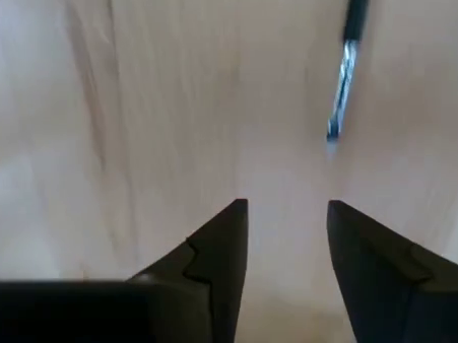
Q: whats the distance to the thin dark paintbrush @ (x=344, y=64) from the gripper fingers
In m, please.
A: 0.056 m.
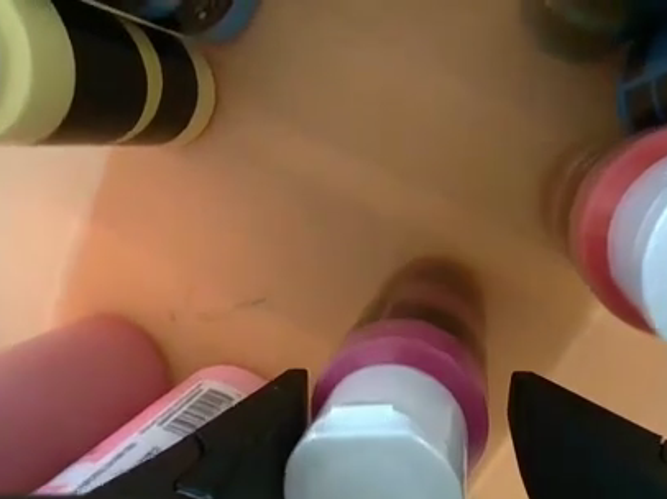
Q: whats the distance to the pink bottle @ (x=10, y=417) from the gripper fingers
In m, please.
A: 0.104 m.
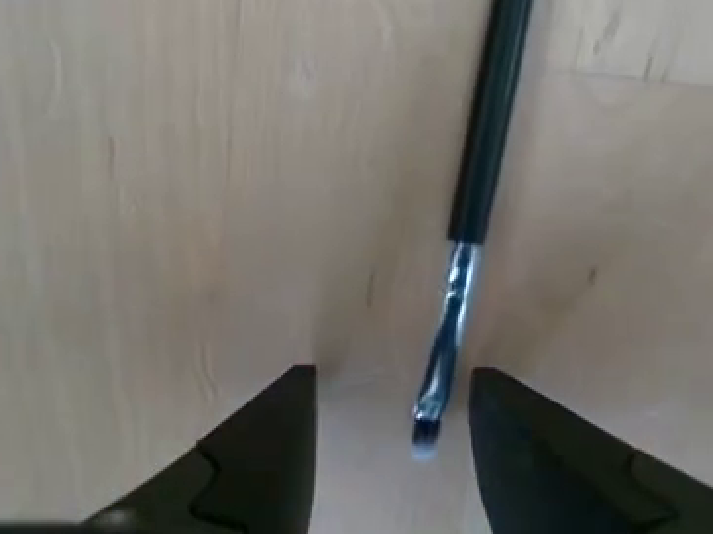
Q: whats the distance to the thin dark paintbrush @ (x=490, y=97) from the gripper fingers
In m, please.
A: 0.050 m.
